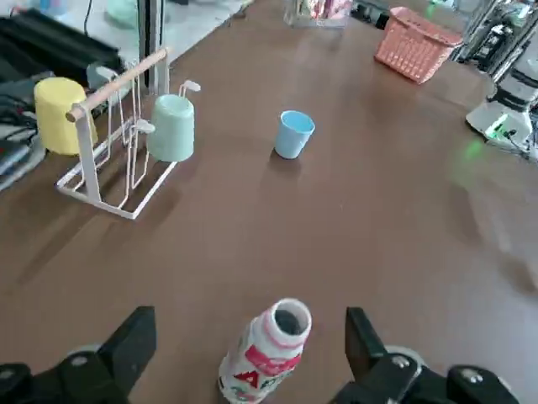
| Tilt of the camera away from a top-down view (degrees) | 45 |
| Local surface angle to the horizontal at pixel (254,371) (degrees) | 87 |
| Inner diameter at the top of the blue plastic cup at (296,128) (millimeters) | 72 |
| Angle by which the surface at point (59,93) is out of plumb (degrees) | 81 |
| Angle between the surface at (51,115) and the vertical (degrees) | 9 |
